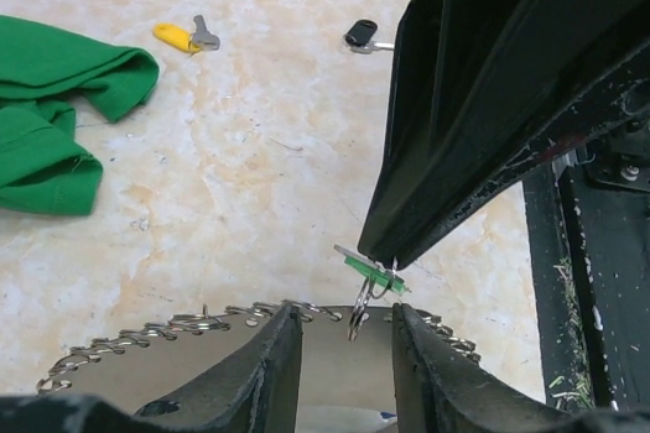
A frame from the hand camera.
To slide the black base rail at 637,303 away from the green-tagged key at 377,275, which way should I push it, left or right, from the camera's view?
right
From the camera, which is not to the left of the other, the loose yellow-tagged key at 175,37 or the black base rail at 637,303?
the black base rail
Would the horizontal pixel coordinate of the centre be larger than that of the loose yellow-tagged key at 175,37?
yes
